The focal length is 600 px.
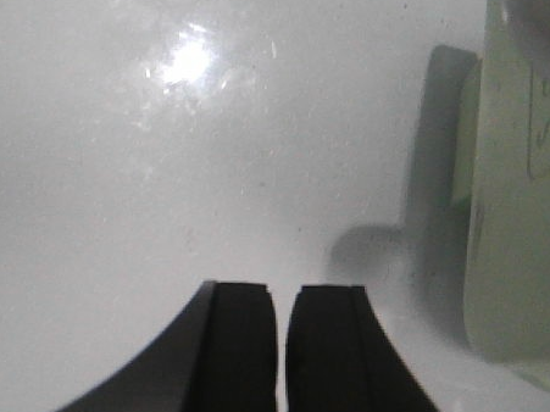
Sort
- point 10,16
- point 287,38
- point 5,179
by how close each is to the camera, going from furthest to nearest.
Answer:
1. point 287,38
2. point 10,16
3. point 5,179

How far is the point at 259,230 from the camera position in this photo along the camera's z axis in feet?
1.102

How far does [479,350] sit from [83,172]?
0.218 meters

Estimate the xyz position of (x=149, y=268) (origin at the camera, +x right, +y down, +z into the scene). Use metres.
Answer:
(-0.066, 0.033, 0.319)

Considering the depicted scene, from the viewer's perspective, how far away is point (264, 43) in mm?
367

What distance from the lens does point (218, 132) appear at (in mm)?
346

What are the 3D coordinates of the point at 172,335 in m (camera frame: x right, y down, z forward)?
(-0.016, 0.020, 0.093)

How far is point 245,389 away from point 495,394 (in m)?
0.296

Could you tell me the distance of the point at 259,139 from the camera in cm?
35.0

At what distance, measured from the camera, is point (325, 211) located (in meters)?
0.347

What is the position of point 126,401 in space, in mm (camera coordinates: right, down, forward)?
(-18, 24, 76)

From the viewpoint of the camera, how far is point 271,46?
1.206 feet

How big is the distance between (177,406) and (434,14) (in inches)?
14.83

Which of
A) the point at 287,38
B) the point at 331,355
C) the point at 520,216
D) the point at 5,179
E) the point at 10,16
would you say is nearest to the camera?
the point at 331,355

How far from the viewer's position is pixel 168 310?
1.034ft

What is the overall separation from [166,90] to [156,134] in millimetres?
28

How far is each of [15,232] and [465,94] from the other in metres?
0.272

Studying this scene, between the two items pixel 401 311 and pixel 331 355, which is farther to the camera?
pixel 401 311

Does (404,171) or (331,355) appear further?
(404,171)

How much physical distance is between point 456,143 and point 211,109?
0.503 feet

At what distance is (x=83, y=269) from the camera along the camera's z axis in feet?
1.023

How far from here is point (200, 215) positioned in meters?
0.331

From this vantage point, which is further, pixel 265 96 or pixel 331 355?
pixel 265 96
